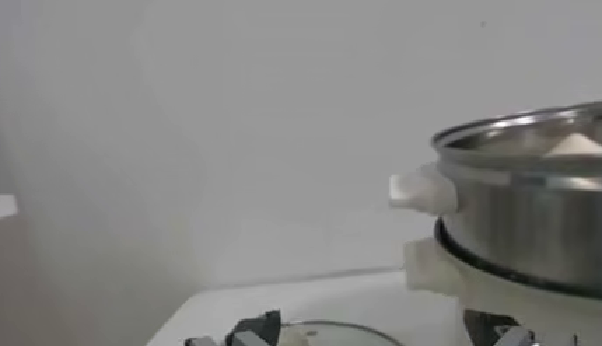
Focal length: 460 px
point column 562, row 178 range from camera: 21.2cm
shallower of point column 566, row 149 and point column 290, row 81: Point column 566, row 149
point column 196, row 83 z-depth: 67.5cm
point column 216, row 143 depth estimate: 68.8cm
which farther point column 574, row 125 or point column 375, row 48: Point column 375, row 48
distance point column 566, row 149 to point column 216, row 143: 46.7cm
